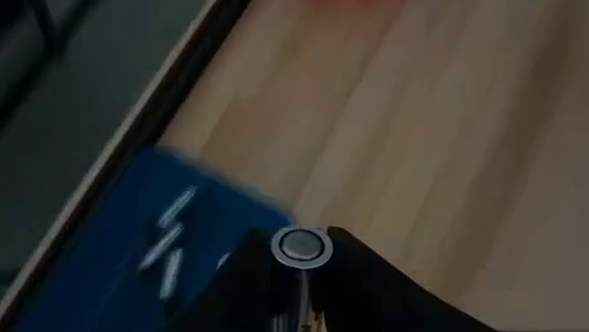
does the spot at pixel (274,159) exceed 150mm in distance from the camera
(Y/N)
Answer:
Y
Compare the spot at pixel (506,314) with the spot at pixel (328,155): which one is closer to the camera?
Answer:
the spot at pixel (506,314)
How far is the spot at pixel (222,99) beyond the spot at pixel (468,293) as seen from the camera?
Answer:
67mm
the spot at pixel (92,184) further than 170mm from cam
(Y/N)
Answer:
Y
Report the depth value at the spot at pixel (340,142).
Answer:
348mm
